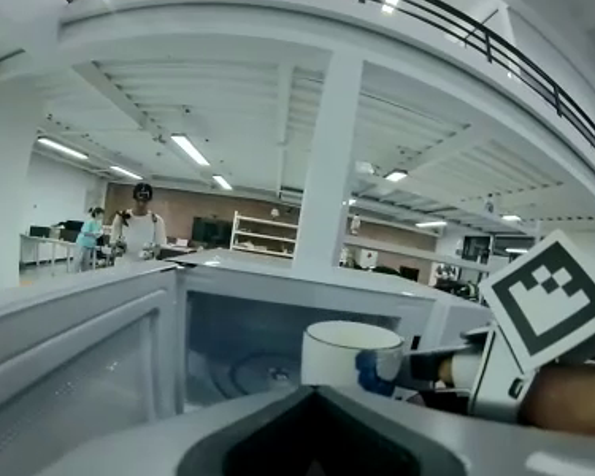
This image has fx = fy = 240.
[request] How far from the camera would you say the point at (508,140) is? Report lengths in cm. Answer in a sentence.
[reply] The distance from the camera to the point at (508,140) is 162.5 cm.
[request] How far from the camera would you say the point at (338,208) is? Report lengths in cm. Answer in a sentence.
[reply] The distance from the camera to the point at (338,208) is 135.6 cm.
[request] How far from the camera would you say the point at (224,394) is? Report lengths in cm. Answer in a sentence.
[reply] The distance from the camera to the point at (224,394) is 29.5 cm.
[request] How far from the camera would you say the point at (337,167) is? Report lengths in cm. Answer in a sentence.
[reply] The distance from the camera to the point at (337,167) is 135.7 cm.
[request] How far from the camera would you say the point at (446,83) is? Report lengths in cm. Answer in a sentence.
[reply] The distance from the camera to the point at (446,83) is 140.3 cm.
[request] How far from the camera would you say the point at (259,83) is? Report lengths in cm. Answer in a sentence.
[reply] The distance from the camera to the point at (259,83) is 216.1 cm.
